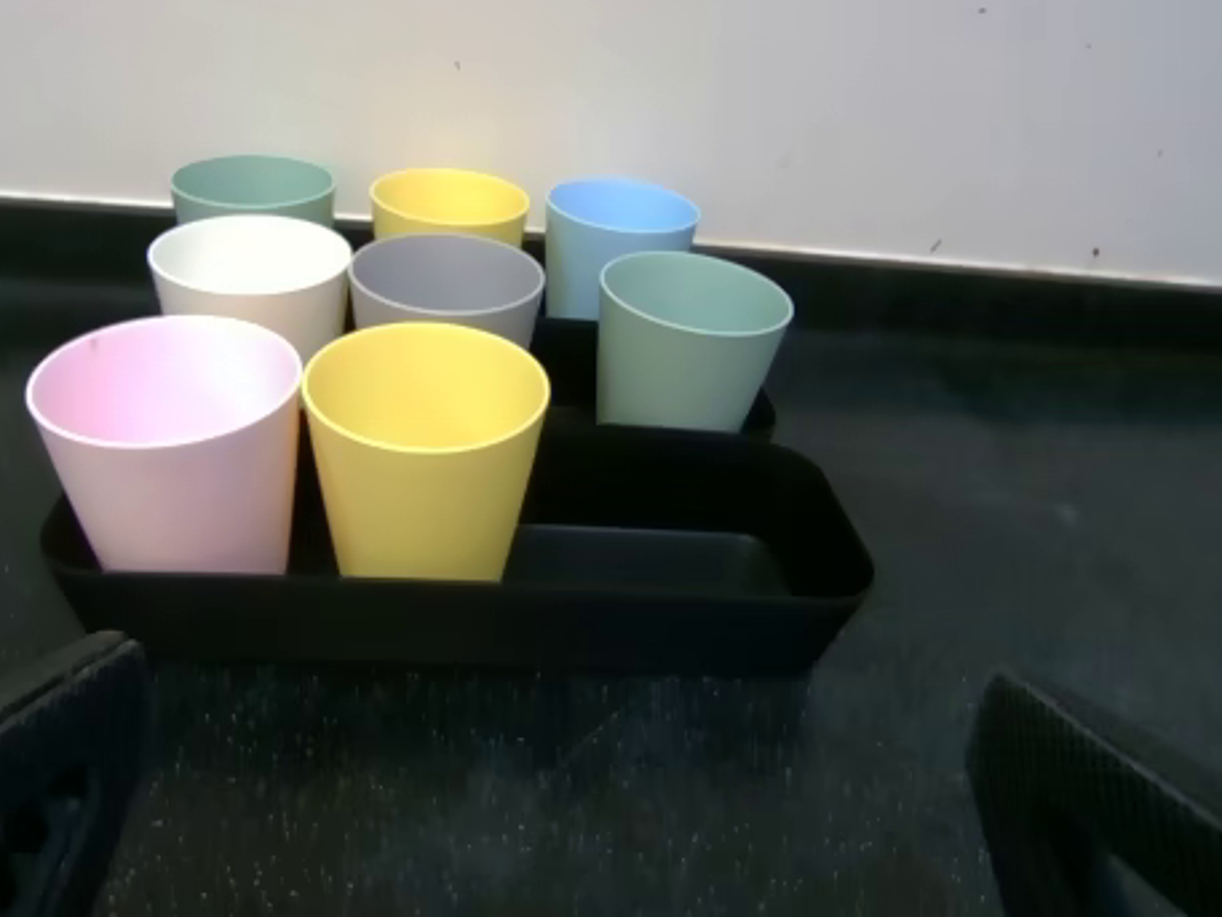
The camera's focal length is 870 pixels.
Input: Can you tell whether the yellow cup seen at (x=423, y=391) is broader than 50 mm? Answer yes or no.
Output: Yes
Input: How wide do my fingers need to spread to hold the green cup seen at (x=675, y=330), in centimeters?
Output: 6.7 cm
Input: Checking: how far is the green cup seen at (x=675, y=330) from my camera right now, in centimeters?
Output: 31.4 cm
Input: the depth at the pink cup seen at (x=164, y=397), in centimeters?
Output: 28.1 cm
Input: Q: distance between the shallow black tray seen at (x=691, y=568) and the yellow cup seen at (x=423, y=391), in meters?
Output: 0.128 m
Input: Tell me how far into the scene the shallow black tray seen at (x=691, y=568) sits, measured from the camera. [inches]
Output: 13.3 in
